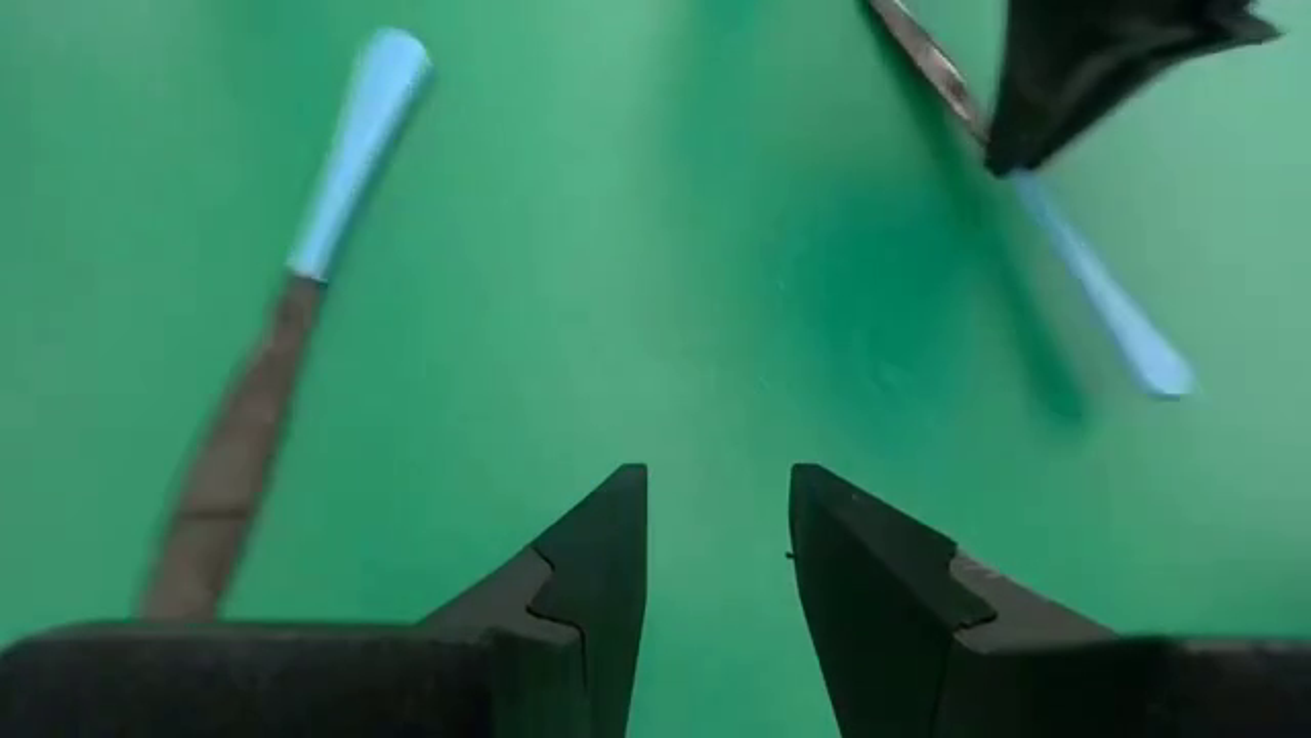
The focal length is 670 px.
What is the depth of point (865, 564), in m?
0.076
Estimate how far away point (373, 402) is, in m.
0.201
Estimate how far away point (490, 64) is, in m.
0.250
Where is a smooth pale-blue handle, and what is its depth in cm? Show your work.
Position in the image: (1158, 365)
Endpoints: (1022, 201), (1181, 394)
Size in pixels = sqrt((1181 - 1022)**2 + (394 - 201)**2) = 250 px
Real size ~ 9.4 cm
Distance from the camera = focal length * real size / size in pixels = 670 * 9.4 / 250 = 25.2 cm
